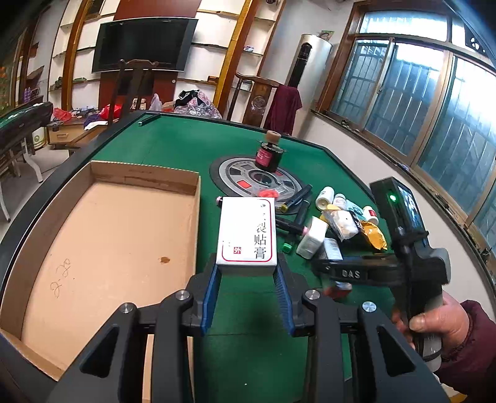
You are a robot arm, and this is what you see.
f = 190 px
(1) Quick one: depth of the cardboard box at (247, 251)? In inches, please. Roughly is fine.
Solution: 4 inches
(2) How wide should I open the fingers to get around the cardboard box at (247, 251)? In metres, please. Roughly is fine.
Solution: 0.03 metres
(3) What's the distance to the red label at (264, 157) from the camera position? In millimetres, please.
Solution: 420 millimetres
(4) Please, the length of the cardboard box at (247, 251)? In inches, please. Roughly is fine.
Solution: 2 inches
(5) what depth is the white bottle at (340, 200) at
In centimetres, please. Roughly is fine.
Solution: 37 centimetres
